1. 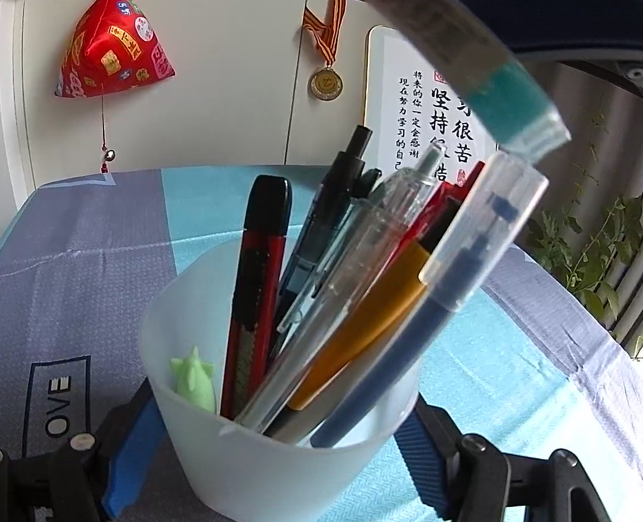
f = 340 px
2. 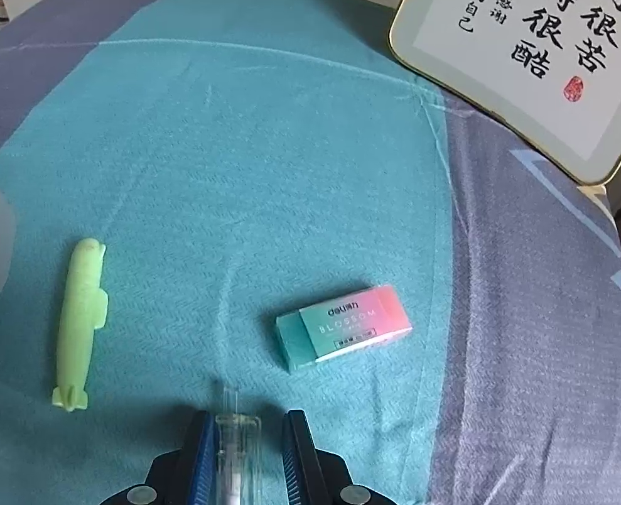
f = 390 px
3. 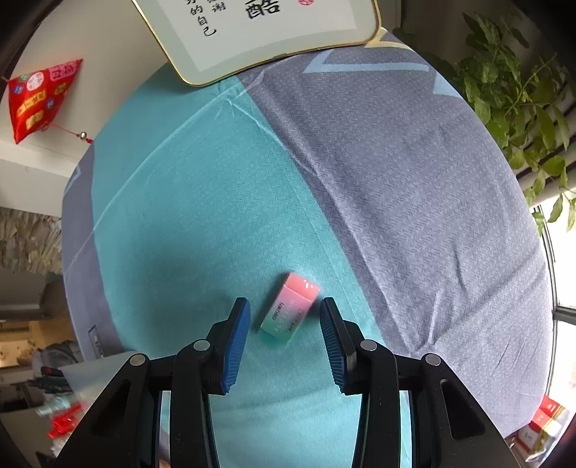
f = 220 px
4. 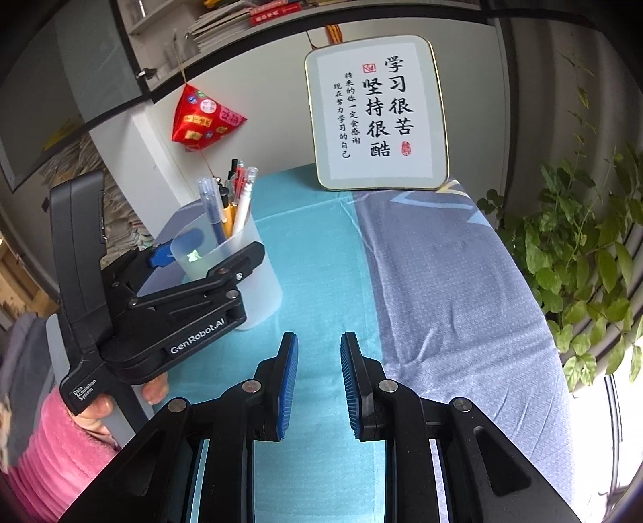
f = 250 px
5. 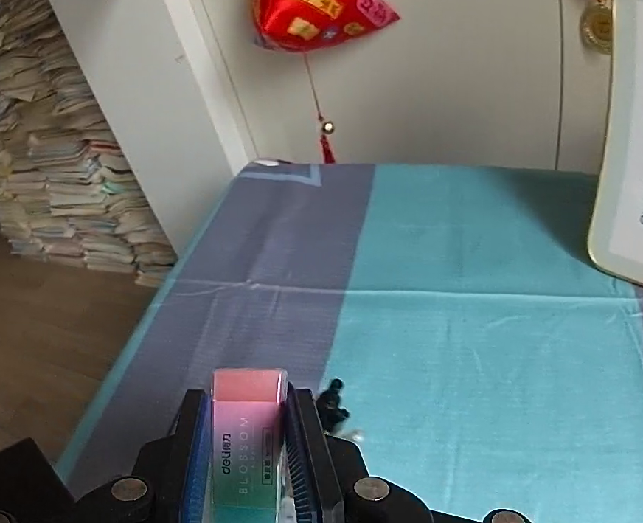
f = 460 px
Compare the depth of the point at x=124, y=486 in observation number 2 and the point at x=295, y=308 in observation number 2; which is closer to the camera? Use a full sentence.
Out of the point at x=124, y=486 in observation number 2 and the point at x=295, y=308 in observation number 2, closest to the camera is the point at x=124, y=486 in observation number 2.
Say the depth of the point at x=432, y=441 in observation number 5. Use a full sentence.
The point at x=432, y=441 in observation number 5 is at a depth of 272 millimetres.
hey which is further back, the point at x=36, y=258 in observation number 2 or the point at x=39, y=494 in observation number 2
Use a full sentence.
Between the point at x=39, y=494 in observation number 2 and the point at x=36, y=258 in observation number 2, the one that lies farther from the camera is the point at x=36, y=258 in observation number 2.
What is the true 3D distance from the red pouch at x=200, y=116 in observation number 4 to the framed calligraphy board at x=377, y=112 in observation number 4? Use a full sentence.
The actual distance between the red pouch at x=200, y=116 in observation number 4 and the framed calligraphy board at x=377, y=112 in observation number 4 is close to 438 millimetres.
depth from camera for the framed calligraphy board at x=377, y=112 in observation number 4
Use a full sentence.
From where the picture was taken, the framed calligraphy board at x=377, y=112 in observation number 4 is about 282 millimetres away.
